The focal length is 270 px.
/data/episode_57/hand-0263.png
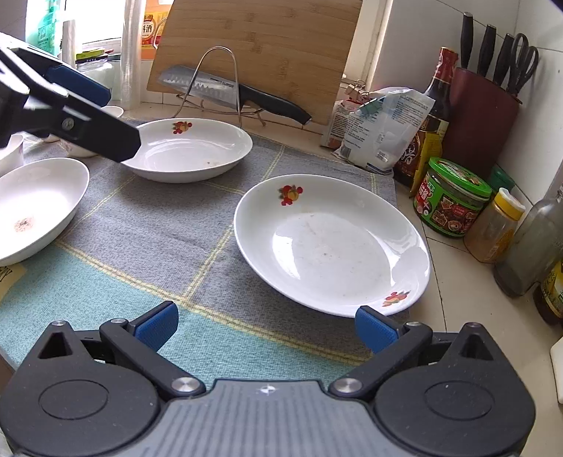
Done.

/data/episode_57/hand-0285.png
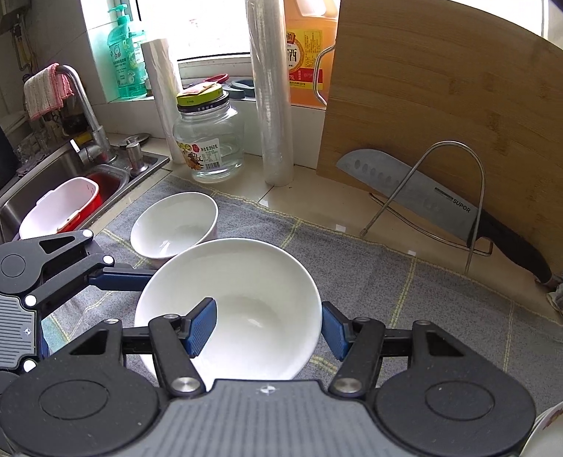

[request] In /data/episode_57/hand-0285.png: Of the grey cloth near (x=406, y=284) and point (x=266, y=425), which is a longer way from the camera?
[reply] Of the grey cloth near (x=406, y=284) and point (x=266, y=425), the one farther from the camera is the grey cloth near (x=406, y=284).
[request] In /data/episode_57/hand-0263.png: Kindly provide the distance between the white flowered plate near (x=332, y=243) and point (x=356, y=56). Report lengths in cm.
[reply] The direct distance between the white flowered plate near (x=332, y=243) and point (x=356, y=56) works out to 47.4cm.
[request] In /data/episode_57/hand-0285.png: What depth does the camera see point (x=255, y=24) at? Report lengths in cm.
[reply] Along the camera's viewing axis, point (x=255, y=24) is 26.3cm out.
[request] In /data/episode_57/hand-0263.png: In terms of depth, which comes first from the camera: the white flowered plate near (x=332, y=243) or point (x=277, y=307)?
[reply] In the comparison between the white flowered plate near (x=332, y=243) and point (x=277, y=307), the closer to the camera is point (x=277, y=307).
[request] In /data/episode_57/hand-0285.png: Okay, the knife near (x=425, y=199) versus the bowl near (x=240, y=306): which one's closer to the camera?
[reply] Between the knife near (x=425, y=199) and the bowl near (x=240, y=306), the one more in the foreground is the bowl.
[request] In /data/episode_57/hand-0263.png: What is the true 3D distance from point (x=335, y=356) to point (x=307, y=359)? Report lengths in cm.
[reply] Measured in 3D, the distance from point (x=335, y=356) to point (x=307, y=359) is 2.2cm.
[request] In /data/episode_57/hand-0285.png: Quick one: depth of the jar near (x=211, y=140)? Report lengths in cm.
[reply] The depth of the jar near (x=211, y=140) is 38.7cm.
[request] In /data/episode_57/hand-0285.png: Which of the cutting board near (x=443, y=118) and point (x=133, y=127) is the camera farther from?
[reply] For the cutting board near (x=443, y=118) versus point (x=133, y=127), the deeper object is point (x=133, y=127).
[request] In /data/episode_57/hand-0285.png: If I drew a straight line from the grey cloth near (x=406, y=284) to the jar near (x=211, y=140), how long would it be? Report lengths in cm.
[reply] A straight line from the grey cloth near (x=406, y=284) to the jar near (x=211, y=140) would be 32.9cm long.
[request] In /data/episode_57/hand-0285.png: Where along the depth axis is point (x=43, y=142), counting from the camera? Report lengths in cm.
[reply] Point (x=43, y=142) appears at a camera distance of 68.2cm.
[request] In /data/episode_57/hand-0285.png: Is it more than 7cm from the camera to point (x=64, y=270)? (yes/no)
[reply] Yes
